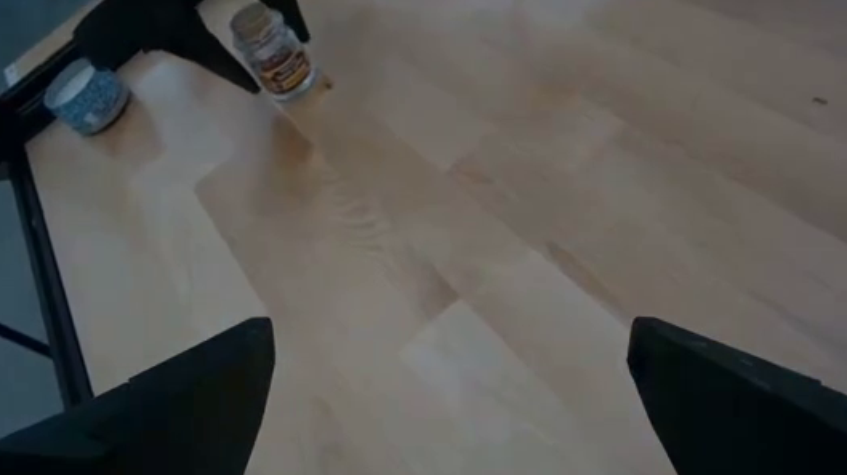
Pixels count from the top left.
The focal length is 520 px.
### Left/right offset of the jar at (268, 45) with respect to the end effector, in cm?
left by 10.4 cm

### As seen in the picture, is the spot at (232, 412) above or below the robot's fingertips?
below

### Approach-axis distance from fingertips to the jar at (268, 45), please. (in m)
0.287 m

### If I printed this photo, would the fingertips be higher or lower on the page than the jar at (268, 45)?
lower

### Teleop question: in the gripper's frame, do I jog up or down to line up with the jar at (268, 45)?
up

